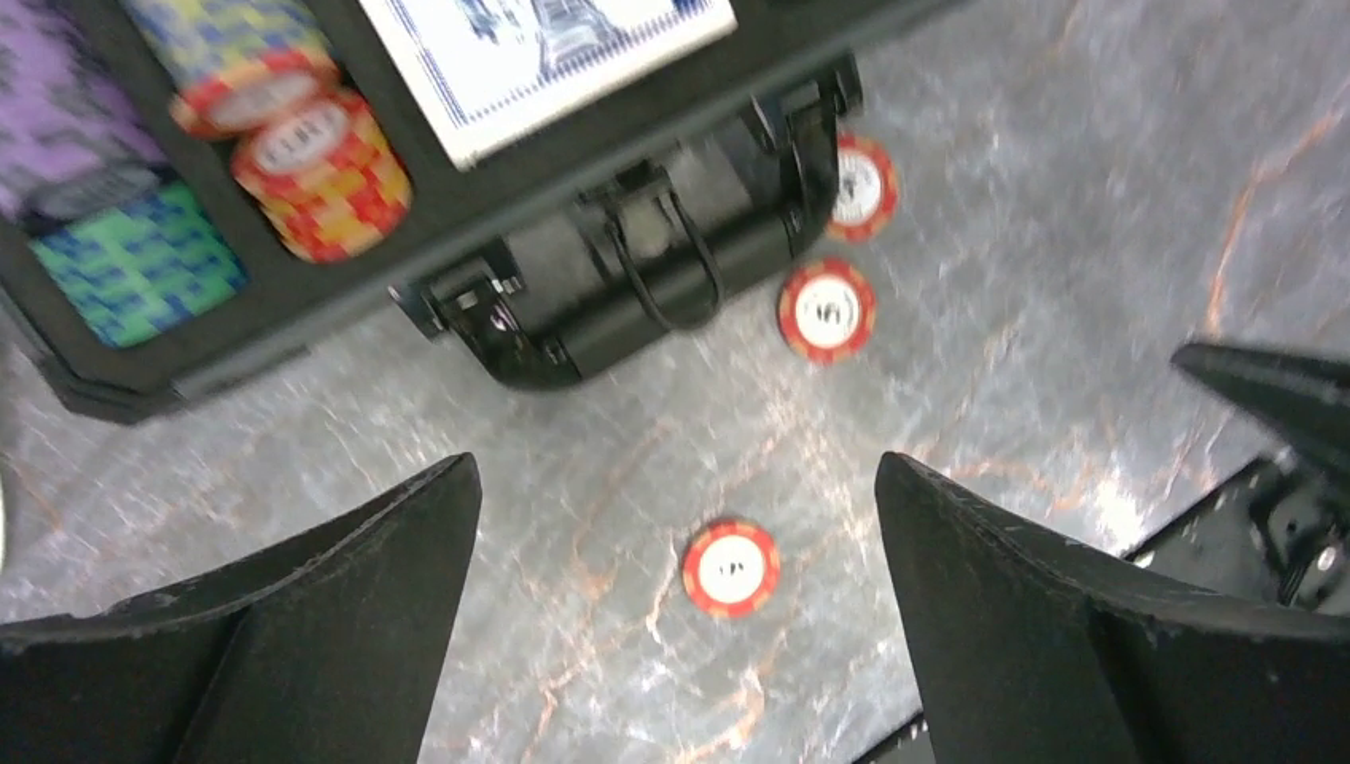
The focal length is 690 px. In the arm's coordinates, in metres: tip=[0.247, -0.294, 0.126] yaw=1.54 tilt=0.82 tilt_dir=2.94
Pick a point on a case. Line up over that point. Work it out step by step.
Case: pixel (771, 80)
Going straight down, the gripper lands at: (626, 410)
Gap right in the picture ~ 0.040 m
Gap up in the picture ~ 0.104 m
Picture right, in the arm's axes = (cos(yaw), sin(yaw)) = (cos(1.54), sin(1.54)) = (0.031, 1.000)
Picture up, in the arm's axes = (-sin(yaw), cos(yaw)) = (-1.000, 0.031)
Move = gap right * picture right + gap up * picture up = 0.040 * (0.031, 1.000) + 0.104 * (-1.000, 0.031) = (-0.103, 0.043) m
New position = tip + move = (0.247, -0.294) + (-0.103, 0.043) = (0.144, -0.251) m
Length of the move = sqrt((-0.103)**2 + 0.043**2) = 0.112 m
Lined up before moving (within 0.02 m)? 0.112 >= 0.02, so no
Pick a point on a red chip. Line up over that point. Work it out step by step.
Red chip: pixel (827, 303)
Going straight down, the gripper lands at: (626, 410)
Gap right in the picture ~ 0.079 m
Gap up in the picture ~ 0.040 m
Picture right, in the arm's axes = (cos(yaw), sin(yaw)) = (cos(1.54), sin(1.54)) = (0.031, 1.000)
Picture up, in the arm's axes = (-sin(yaw), cos(yaw)) = (-1.000, 0.031)
Move = gap right * picture right + gap up * picture up = 0.079 * (0.031, 1.000) + 0.040 * (-1.000, 0.031) = (-0.038, 0.080) m
New position = tip + move = (0.247, -0.294) + (-0.038, 0.080) = (0.209, -0.214) m
Length of the move = sqrt((-0.038)**2 + 0.080**2) = 0.089 m
Lined up before moving (within 0.02 m)? 0.089 >= 0.02, so no
